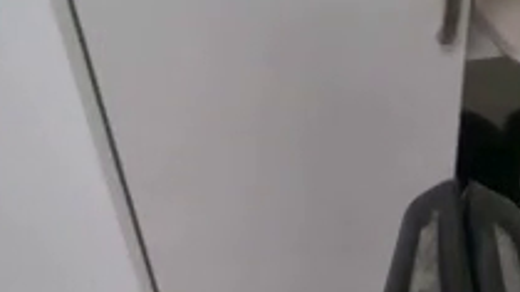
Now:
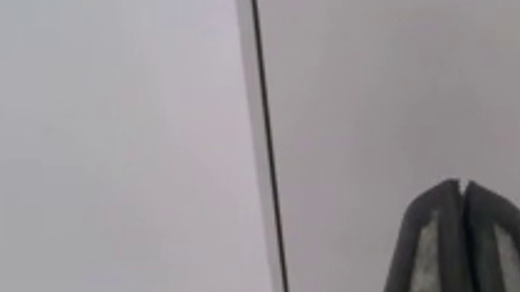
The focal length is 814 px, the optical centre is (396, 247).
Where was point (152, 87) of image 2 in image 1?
[3, 112]
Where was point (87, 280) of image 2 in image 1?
out of view
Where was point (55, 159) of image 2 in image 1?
out of view
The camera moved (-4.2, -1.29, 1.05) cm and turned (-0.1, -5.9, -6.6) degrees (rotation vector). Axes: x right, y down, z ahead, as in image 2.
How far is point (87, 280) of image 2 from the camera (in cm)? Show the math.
In image 1: out of view, so can't triangulate
Depth by eye ≈ 114.1 cm
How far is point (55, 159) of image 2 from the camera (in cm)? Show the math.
In image 1: out of view, so can't triangulate
Depth by eye ≈ 98.6 cm
